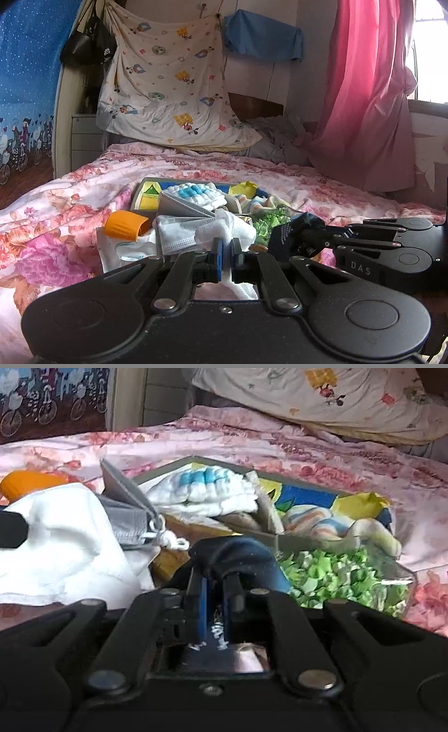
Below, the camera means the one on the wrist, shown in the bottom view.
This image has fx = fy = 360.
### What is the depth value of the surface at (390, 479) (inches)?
about 33.1 in

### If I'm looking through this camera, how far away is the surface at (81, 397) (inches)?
about 49.7 in

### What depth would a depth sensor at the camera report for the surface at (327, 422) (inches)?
about 42.2 in

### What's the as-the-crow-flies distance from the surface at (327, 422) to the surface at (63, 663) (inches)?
about 45.6 in

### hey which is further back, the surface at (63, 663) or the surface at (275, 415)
the surface at (275, 415)

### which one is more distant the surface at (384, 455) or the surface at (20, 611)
the surface at (384, 455)

